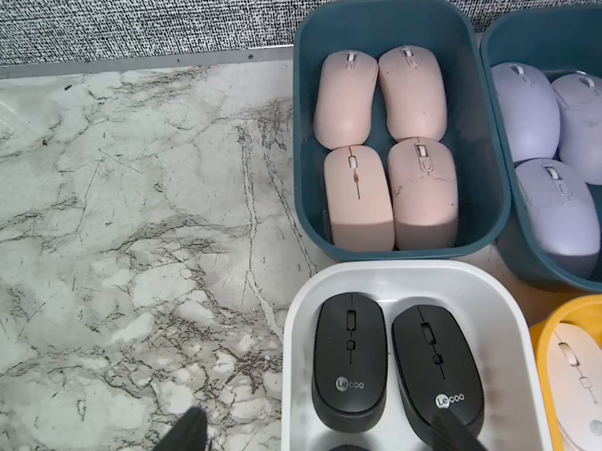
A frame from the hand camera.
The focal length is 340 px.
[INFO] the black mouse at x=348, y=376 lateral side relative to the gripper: right
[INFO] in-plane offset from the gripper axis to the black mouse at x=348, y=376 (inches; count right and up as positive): (1.1, -4.1)
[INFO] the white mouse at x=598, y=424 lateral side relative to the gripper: right
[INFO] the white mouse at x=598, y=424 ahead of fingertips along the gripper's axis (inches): 3.2
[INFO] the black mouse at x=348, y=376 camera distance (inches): 9.4
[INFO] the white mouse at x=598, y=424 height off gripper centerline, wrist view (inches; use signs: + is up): -4.6
